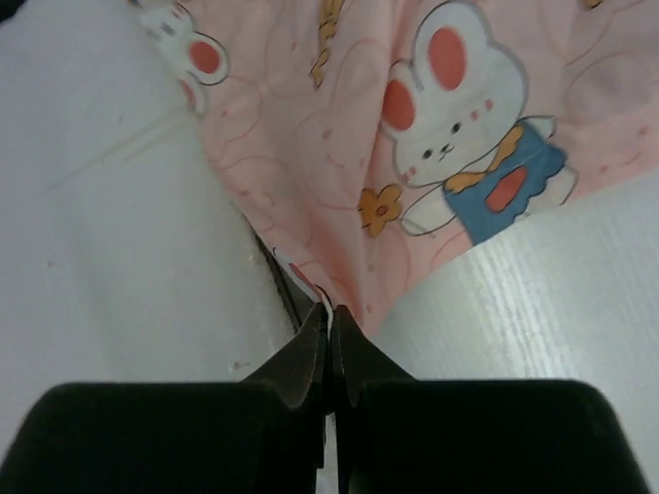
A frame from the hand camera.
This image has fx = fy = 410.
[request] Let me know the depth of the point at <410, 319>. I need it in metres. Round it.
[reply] Approximately 0.23 metres.
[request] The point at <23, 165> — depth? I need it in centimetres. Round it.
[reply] Approximately 28 centimetres.
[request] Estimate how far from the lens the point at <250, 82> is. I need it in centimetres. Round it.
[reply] Approximately 24 centimetres.
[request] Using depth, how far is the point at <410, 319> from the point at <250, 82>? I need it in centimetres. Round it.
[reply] Approximately 17 centimetres.
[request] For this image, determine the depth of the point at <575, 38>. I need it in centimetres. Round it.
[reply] Approximately 19 centimetres.
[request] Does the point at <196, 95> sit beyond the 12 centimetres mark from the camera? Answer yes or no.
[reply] Yes.
